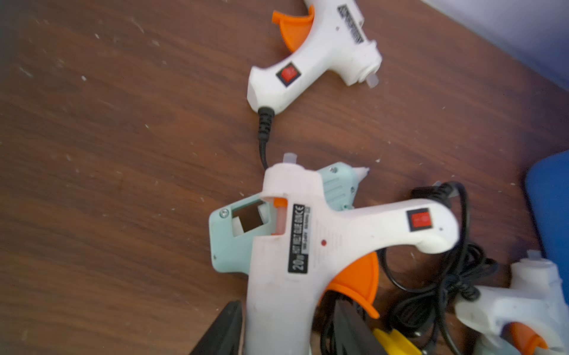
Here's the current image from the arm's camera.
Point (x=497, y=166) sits 7.9 inches from the camera.
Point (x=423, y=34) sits 8.0 inches from the camera.
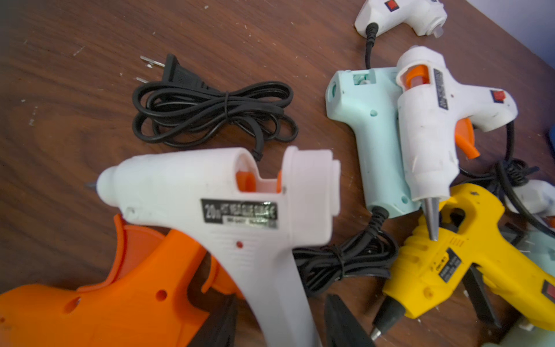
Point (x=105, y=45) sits 5.2 inches from the camera.
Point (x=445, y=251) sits 5.0 inches from the camera.
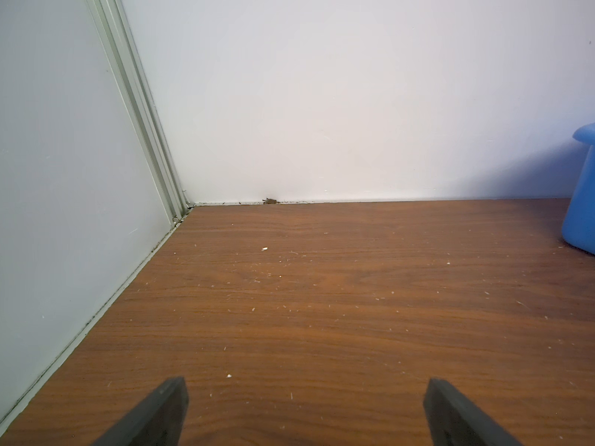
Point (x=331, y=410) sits 7.0 inches from the camera.
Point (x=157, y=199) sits 18.1 inches from the camera.
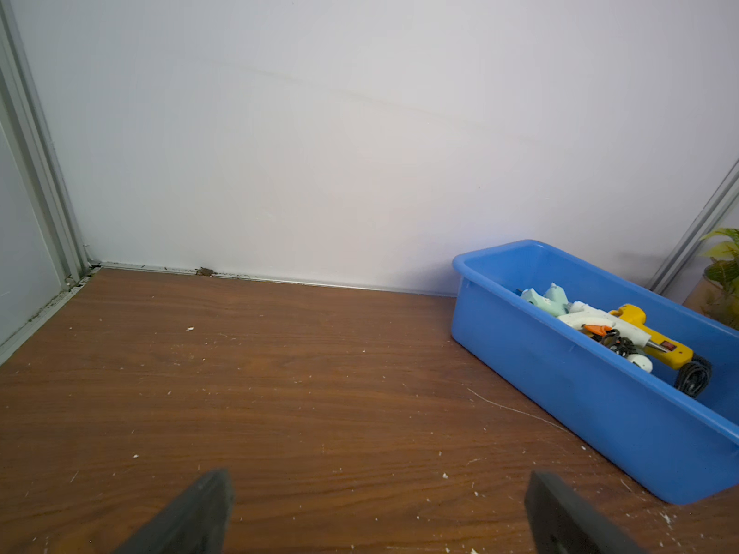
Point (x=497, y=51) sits 18.7 inches from the camera.
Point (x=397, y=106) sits 19.4 inches from the camera.
